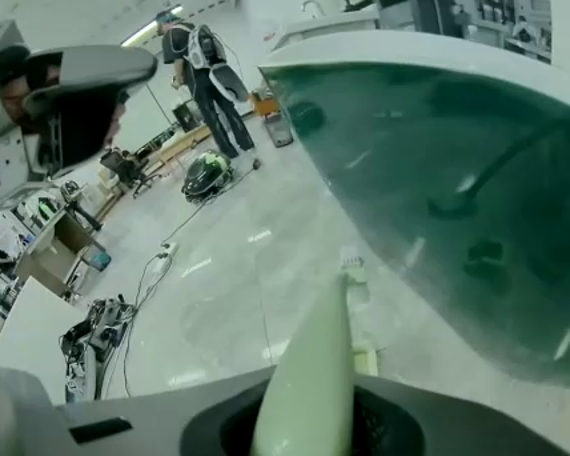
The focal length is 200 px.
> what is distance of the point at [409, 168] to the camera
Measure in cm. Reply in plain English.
24.4 cm.
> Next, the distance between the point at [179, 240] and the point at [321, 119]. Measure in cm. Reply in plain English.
I'd say 125.4 cm.
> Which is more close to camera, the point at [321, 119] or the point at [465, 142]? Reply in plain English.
It's the point at [465, 142].
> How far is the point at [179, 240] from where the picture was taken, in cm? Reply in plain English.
Depth: 130.7 cm.
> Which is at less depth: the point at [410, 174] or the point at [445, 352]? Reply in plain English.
I'd say the point at [410, 174].
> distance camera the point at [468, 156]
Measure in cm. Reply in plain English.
Roughly 14.9 cm.
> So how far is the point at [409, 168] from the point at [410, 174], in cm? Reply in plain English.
0.8 cm or so.
